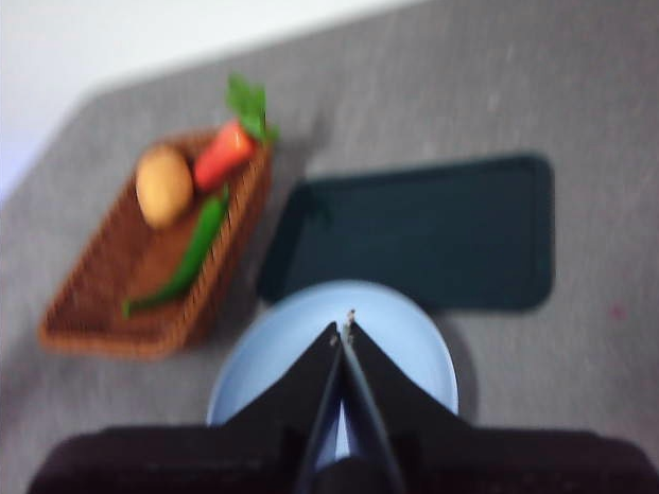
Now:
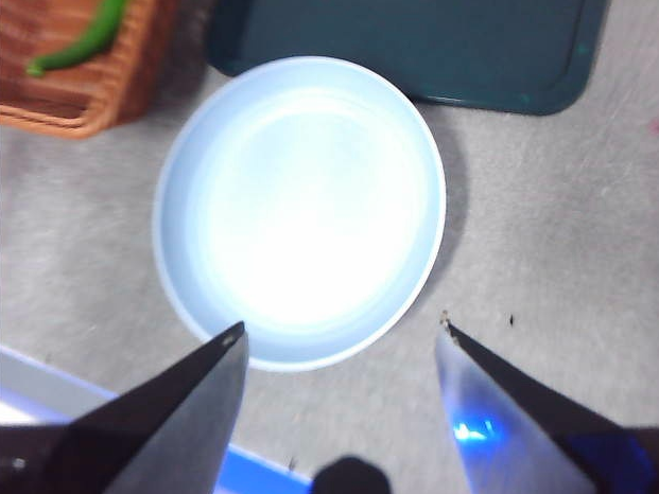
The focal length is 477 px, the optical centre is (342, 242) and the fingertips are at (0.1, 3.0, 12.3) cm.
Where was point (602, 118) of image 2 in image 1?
[570, 310]
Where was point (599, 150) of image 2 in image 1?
[574, 332]
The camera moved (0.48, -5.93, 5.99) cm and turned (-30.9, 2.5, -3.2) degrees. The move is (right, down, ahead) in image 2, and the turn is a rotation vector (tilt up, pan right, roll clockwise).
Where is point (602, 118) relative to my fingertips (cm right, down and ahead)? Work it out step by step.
Same point in image 1: (570, 310)
Lens distortion: small
Without the rotation = (570, 310) rotated by (30.9, -2.5, 3.2) degrees = (562, 56)
Parallax in y = 56 - 118 = -62 px
Pixels from centre = 56 - 242 = -186 px
Depth = (focal length * move down - pixels from centre * move ahead) / parallax = (477 * (-5.93) - (-186) * 5.99) / (-62) = (-2828.61 - (-1114.14)) / (-62) = -1714.47 / (-62) = 27.7 cm
Right of the camera ~ 14.9 cm
Down from the camera ~ -7.2 cm
From the fingertips = (right, down, depth) - fingertips = (14.9, -7.2, 27.7) - (0.1, 3.0, 12.3) = (14.8, -10.2, 15.4) cm
Would closing now pinch that exact spot? no
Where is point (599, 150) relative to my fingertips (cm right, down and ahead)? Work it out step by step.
Same point in image 1: (574, 332)
Lens distortion: small
Without the rotation = (574, 332) rotated by (30.9, -2.5, 3.2) degrees = (559, 80)
Parallax in y = 80 - 150 = -70 px
Pixels from centre = 80 - 242 = -162 px
Depth = (focal length * move down - pixels from centre * move ahead) / parallax = (477 * (-5.93) - (-162) * 5.99) / (-70) = (-2828.61 - (-970.38)) / (-70) = -1858.23 / (-70) = 26.5 cm
Right of the camera = (x - centre x) * depth / focal length = (599 - 342) * 26.5 / 477 = 14.3 cm
Down from the camera = (y - centre y) * depth / focal length = (150 - 242) * 26.5 / 477 = -5.1 cm
From the fingertips = (right, down, depth) - fingertips = (14.3, -5.1, 26.5) - (0.1, 3.0, 12.3) = (14.2, -8.1, 14.2) cm
Would closing now pinch that exact spot? no
